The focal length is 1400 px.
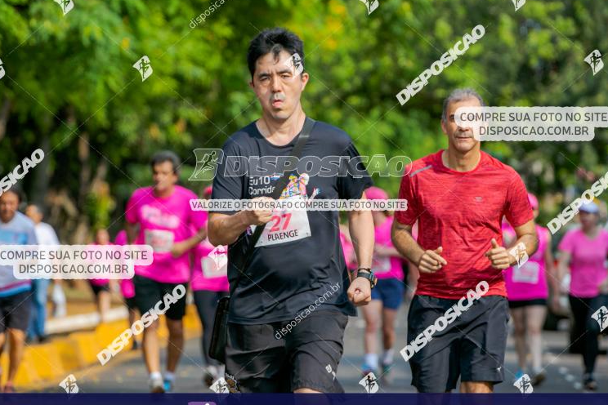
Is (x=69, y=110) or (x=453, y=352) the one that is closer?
(x=453, y=352)

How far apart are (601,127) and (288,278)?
28097 millimetres

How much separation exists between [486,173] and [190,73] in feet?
47.1

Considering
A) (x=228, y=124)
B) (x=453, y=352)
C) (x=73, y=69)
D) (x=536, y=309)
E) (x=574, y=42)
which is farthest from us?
(x=574, y=42)

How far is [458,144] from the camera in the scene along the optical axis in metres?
6.80

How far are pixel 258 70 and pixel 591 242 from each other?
8.25 m

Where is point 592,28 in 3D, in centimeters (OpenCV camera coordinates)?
(658, -396, 3196)

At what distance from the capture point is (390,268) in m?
14.3

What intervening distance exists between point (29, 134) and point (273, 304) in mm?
21933

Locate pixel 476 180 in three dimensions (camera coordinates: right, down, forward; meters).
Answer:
(0.84, -0.11, 6.83)

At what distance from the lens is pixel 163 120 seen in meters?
26.0

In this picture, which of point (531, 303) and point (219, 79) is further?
point (219, 79)

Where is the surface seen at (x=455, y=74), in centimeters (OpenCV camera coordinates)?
(312, -263, 2885)

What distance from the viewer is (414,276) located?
15.0 meters

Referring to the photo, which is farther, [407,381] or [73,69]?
[73,69]

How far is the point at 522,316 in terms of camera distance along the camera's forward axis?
13.2 m

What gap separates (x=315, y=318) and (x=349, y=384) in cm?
736

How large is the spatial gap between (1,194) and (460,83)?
61.9ft

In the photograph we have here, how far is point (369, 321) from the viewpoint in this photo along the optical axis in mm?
13597

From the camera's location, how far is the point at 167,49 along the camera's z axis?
19.3m

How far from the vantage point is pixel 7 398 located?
11.0 metres

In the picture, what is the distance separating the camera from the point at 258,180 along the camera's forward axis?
599cm

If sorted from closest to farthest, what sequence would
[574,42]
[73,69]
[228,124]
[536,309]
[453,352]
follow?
[453,352]
[536,309]
[73,69]
[228,124]
[574,42]
